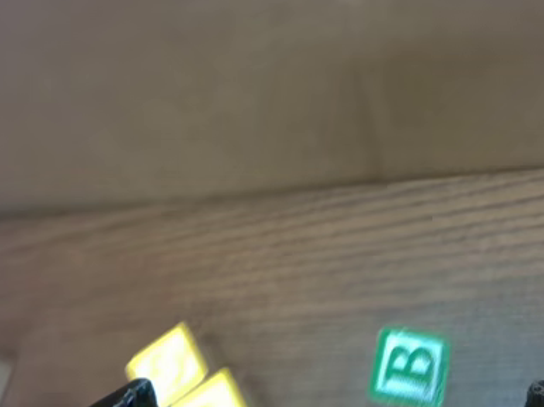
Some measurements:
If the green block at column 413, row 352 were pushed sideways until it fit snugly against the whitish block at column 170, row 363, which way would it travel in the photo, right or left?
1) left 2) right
1
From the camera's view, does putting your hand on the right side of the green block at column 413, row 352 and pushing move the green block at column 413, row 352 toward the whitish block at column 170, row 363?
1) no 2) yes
2
